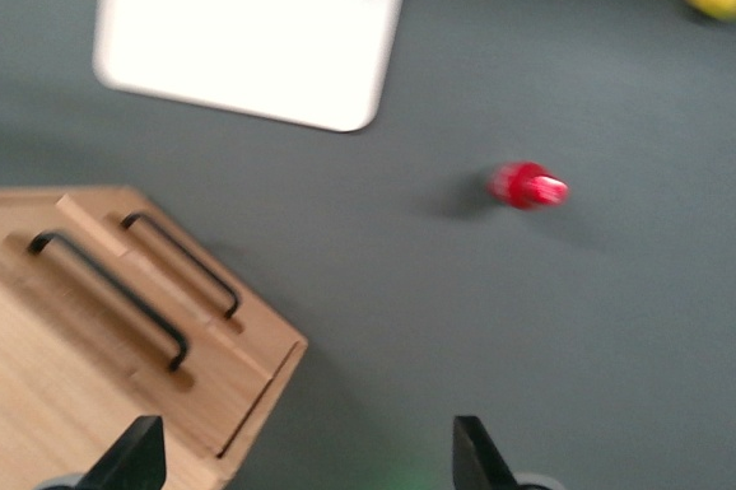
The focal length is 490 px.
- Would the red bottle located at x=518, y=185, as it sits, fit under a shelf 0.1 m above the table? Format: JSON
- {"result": false}
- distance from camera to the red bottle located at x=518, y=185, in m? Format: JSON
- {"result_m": 0.504}
